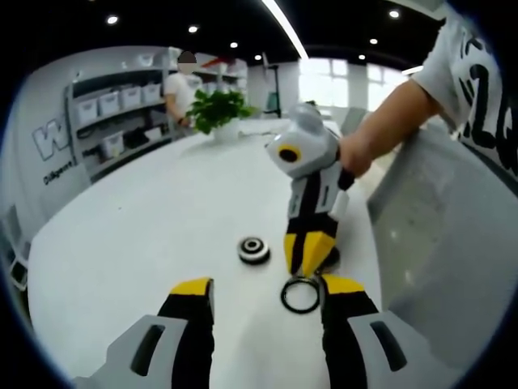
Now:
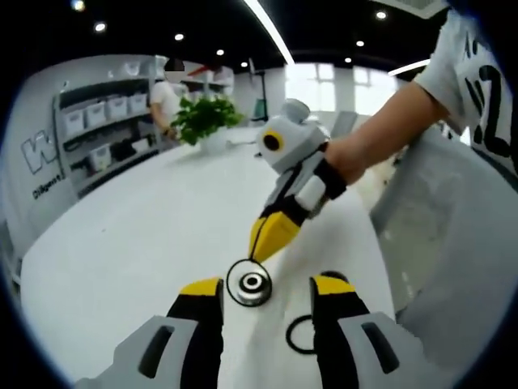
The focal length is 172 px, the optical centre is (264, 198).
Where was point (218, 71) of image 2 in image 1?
[231, 63]
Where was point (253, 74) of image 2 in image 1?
[267, 67]
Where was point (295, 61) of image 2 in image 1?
[309, 56]
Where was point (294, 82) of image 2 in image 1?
[307, 76]
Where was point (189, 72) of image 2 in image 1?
[203, 64]
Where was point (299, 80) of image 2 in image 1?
[312, 75]
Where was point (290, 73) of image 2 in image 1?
[303, 67]
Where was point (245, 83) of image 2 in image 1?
[259, 75]
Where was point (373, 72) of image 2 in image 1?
[387, 70]
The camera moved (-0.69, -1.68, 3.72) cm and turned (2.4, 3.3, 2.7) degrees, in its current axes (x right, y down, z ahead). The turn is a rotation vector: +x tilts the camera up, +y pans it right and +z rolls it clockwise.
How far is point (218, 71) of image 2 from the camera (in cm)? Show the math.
In image 1: (231, 63)
Lens distortion: too large to triangulate
Estimated depth ≈ 329.4 cm
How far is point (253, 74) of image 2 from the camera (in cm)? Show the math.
In image 1: (267, 67)
Lens distortion: too large to triangulate
Estimated depth ≈ 168.3 cm
